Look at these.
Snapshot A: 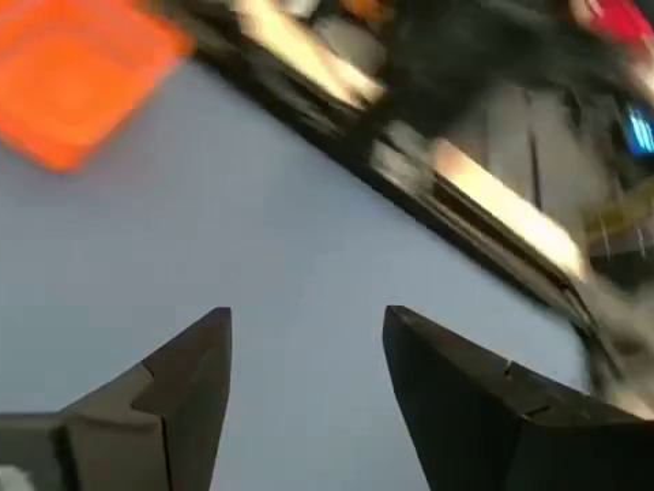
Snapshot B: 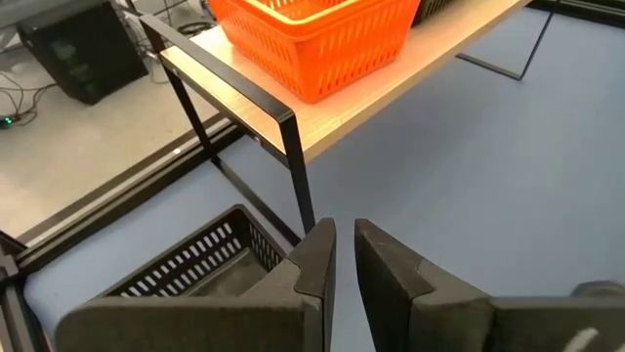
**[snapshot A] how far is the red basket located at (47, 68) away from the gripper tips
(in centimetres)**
36.3 centimetres

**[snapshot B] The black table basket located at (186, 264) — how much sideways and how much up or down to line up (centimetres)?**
12.5 centimetres left and 11.1 centimetres down

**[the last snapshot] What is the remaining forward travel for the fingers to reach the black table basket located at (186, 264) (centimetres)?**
14.0 centimetres

